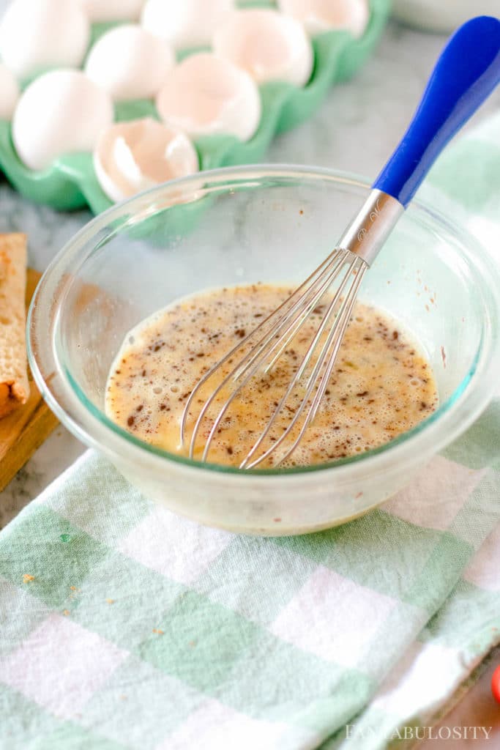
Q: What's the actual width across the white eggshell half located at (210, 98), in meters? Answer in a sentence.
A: Edge to edge, the white eggshell half located at (210, 98) spans 0.043 m.
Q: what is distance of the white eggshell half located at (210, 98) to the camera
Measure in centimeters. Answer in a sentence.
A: Along the camera's viewing axis, the white eggshell half located at (210, 98) is 57.0 cm out.
